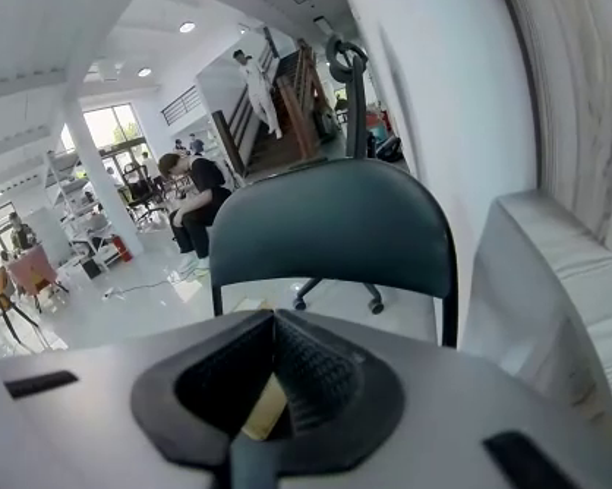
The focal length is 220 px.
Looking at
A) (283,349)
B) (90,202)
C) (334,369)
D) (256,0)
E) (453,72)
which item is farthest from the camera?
(90,202)

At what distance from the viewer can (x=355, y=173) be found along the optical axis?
0.294 metres

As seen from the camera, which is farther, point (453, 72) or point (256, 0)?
point (256, 0)

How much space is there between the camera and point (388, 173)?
0.914 ft

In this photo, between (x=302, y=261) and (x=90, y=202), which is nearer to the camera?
(x=302, y=261)

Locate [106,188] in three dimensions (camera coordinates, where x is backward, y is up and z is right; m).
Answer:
(-2.255, 0.673, -2.740)

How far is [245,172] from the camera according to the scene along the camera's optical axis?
11.460 ft

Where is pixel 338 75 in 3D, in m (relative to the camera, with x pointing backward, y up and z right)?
(-0.672, 0.612, 0.141)

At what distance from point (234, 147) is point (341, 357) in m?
3.836

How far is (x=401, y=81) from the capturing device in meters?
0.602

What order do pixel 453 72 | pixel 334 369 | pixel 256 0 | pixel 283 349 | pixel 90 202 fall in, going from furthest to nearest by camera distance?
pixel 90 202 > pixel 256 0 > pixel 453 72 > pixel 283 349 > pixel 334 369

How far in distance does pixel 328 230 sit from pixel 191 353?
0.278 m

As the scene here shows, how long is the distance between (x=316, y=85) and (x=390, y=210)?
180.55 inches

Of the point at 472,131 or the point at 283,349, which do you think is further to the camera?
the point at 472,131

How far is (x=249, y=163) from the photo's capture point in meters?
3.679

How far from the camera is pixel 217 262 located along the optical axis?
17.61 inches

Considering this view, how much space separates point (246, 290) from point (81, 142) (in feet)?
10.110

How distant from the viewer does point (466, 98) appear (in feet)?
0.666

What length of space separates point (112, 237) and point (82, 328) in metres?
1.534

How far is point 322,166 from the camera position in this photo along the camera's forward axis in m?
0.315

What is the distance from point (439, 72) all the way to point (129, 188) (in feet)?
13.719

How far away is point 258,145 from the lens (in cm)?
371.6

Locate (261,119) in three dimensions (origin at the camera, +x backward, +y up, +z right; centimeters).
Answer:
(-387.6, 247.9, -85.2)
